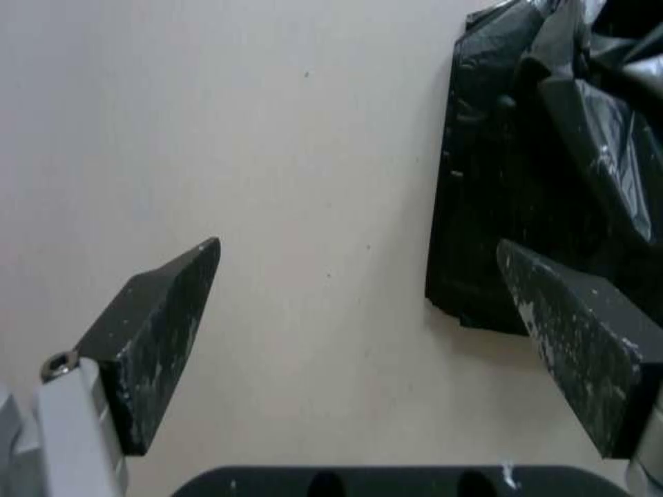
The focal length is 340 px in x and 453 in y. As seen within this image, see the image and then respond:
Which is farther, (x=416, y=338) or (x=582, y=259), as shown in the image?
(x=416, y=338)

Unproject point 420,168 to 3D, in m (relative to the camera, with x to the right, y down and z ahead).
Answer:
(0.136, -0.094, 0.508)

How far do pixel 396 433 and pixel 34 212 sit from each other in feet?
2.256

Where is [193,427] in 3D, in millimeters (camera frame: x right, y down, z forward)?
(-249, 241, 606)

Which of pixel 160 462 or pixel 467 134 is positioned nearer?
pixel 467 134

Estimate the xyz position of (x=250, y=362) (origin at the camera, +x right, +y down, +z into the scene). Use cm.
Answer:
(-13.8, 14.4, 57.8)

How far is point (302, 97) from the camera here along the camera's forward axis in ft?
1.690

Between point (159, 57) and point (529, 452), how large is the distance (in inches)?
29.97

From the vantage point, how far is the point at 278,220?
0.541 m

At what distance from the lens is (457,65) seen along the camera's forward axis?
0.446 m

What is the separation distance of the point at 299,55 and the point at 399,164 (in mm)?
196

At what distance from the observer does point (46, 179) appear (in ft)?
1.874

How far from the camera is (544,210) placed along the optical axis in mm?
425

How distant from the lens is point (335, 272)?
54.2 centimetres

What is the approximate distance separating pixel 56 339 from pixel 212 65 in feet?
1.548

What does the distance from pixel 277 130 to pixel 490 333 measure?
40.9 cm

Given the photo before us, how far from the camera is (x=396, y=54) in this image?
0.495 metres

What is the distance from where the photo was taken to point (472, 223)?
18.09 inches

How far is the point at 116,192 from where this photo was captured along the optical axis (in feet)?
1.849

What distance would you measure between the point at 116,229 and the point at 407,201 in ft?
1.601

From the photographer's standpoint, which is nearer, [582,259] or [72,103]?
[582,259]
